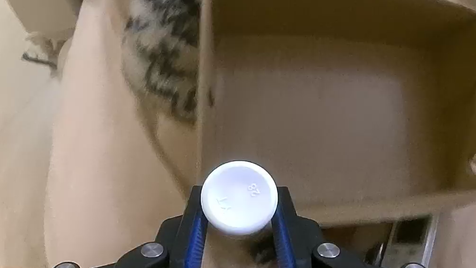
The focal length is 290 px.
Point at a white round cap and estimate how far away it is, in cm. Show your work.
Pixel: (238, 194)
Edges: (200, 198), (277, 198)
Size in pixels = 277 - 200 = 77 px
Actual size ≈ 2.7 cm
Depth = focal length · actual size / size in pixels = 290 · 2.7 / 77 = 10.2 cm
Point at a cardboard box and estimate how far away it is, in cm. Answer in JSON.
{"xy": [349, 71], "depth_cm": 30.5}
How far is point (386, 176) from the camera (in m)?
0.279
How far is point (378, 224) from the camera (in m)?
0.257
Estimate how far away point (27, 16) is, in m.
0.742
